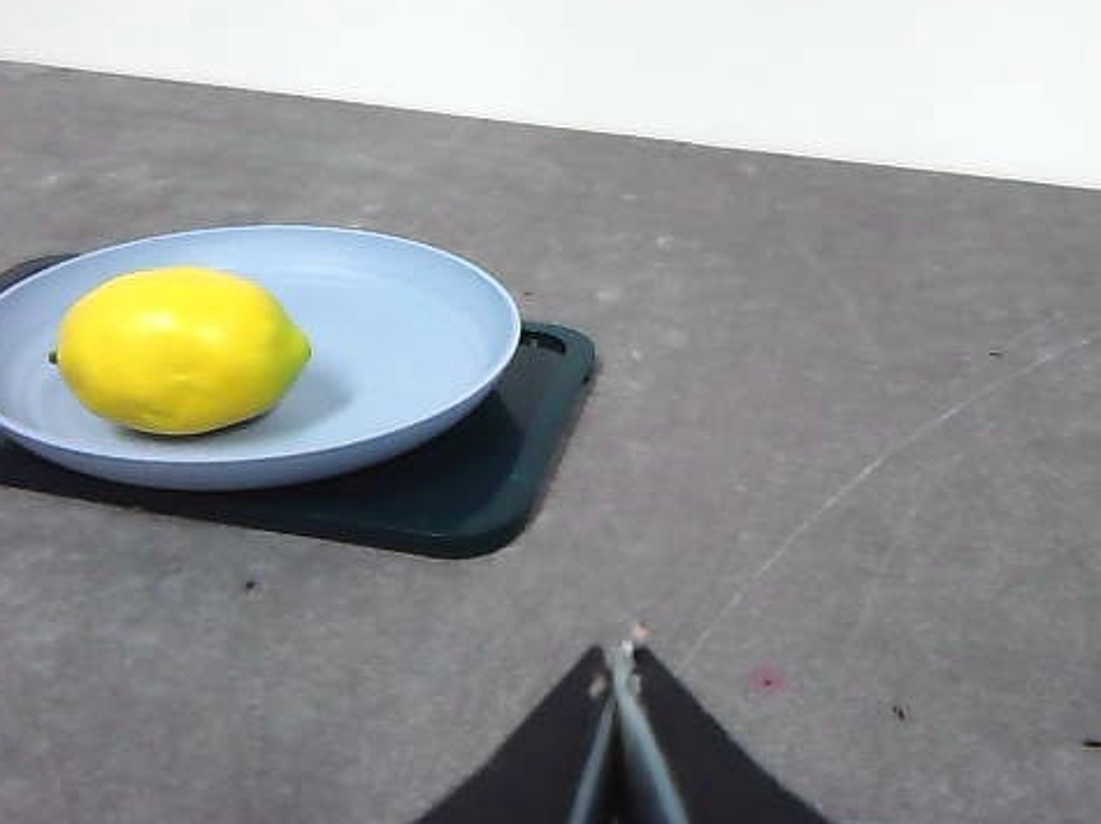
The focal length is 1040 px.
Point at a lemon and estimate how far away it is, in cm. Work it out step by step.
Position in the image: (168, 351)
Edge pixels: (182, 268), (182, 432)
Size in the image = 432 - 268 = 164 px
Real size ≈ 5.7 cm
Depth = focal length · real size / size in the image = 1040 · 5.7 / 164 = 36.1 cm
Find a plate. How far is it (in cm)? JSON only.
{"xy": [409, 328], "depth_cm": 44.9}
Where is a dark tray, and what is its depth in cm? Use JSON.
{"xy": [451, 497], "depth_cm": 36.2}
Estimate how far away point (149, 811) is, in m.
0.254
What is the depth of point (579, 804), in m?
0.092
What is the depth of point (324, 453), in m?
0.340
